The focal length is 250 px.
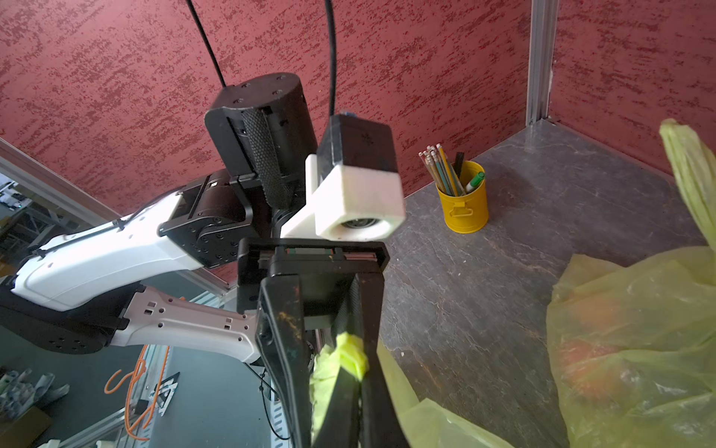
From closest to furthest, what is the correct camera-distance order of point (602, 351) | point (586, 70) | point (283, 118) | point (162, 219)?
point (283, 118), point (162, 219), point (602, 351), point (586, 70)

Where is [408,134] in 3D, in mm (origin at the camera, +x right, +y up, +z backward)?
(138, 199, -629)

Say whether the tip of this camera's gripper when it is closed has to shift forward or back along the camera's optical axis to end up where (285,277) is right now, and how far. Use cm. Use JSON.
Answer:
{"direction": "forward", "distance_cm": 4.7}

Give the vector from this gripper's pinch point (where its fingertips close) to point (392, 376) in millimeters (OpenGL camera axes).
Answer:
(41, -106, -174)

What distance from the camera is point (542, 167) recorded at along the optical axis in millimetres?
567

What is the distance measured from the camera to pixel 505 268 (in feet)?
1.550

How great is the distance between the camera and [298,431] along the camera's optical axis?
11.3 cm

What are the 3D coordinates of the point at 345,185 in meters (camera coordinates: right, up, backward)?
(-0.003, 0.012, -0.093)

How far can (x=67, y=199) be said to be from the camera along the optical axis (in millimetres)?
500

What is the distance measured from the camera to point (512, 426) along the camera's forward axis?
35.1cm

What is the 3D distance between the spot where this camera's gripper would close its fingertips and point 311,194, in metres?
0.071

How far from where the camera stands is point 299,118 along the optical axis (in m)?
0.174

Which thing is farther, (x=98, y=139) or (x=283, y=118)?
(x=98, y=139)

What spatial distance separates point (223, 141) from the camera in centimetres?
18.0

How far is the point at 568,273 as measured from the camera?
0.363 m

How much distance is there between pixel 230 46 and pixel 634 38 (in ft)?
2.239

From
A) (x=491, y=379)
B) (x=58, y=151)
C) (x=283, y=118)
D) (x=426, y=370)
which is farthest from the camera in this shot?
(x=58, y=151)

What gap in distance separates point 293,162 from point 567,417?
40.2 centimetres

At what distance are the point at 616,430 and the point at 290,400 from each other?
13.66 inches

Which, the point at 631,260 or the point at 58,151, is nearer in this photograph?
the point at 631,260

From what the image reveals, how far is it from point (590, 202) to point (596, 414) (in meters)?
0.359

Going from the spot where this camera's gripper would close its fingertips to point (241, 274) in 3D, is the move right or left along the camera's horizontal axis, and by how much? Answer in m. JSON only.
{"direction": "left", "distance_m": 0.068}

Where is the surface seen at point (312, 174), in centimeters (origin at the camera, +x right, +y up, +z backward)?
(-2.1, 2.2, -13.0)

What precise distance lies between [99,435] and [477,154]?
3.995 feet

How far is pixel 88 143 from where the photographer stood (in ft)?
1.545

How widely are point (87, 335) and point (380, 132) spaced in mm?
389

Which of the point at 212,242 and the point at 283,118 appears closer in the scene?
the point at 283,118
